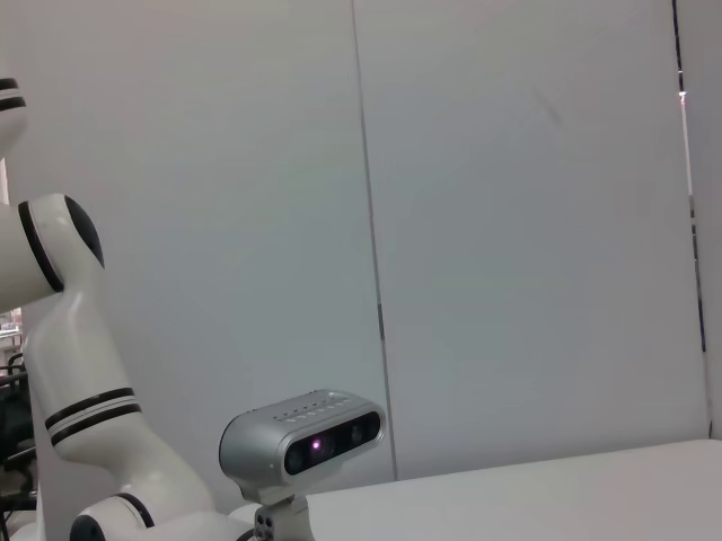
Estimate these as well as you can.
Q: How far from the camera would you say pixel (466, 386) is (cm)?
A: about 90.1 cm
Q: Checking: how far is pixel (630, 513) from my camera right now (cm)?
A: about 73.4 cm
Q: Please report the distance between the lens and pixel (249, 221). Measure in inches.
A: about 33.7 in
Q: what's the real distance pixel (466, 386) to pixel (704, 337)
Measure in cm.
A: about 32.9 cm
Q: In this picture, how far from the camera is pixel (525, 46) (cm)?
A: about 87.7 cm
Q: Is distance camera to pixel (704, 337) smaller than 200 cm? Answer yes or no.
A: yes
